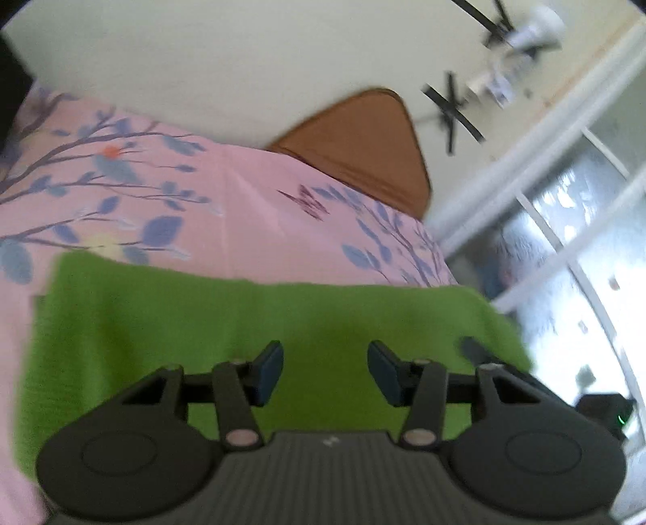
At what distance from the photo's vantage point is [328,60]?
33.6 centimetres

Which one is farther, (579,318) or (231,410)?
(579,318)

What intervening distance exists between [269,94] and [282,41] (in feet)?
0.265

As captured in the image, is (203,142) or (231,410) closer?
(231,410)

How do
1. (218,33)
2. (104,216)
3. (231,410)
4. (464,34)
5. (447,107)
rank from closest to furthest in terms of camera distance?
(231,410)
(104,216)
(218,33)
(464,34)
(447,107)

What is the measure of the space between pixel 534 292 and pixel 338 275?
1.649ft

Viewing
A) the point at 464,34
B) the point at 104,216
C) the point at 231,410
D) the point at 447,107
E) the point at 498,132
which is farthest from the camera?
the point at 498,132

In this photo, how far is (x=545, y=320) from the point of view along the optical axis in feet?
1.755

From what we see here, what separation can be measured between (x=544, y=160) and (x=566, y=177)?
0.228 feet

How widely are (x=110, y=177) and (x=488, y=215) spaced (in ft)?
2.517

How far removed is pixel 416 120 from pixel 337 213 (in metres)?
0.241

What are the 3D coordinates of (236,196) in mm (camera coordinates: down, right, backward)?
(-89, -105, -323)

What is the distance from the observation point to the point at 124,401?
2.64 inches

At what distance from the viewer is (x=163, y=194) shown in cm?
25.2

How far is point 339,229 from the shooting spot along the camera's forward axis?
1.320ft

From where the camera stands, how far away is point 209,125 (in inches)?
14.06

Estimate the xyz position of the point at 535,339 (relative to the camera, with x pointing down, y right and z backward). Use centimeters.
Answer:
(14.5, 46.4, -54.9)

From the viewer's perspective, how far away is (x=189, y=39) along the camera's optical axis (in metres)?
0.244

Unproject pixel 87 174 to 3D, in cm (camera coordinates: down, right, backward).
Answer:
(-9.3, -22.4, -19.7)

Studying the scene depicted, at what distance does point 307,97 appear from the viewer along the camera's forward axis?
0.378 metres

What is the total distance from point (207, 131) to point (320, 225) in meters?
0.213

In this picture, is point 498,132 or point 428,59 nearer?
point 428,59

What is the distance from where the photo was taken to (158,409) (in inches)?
2.51
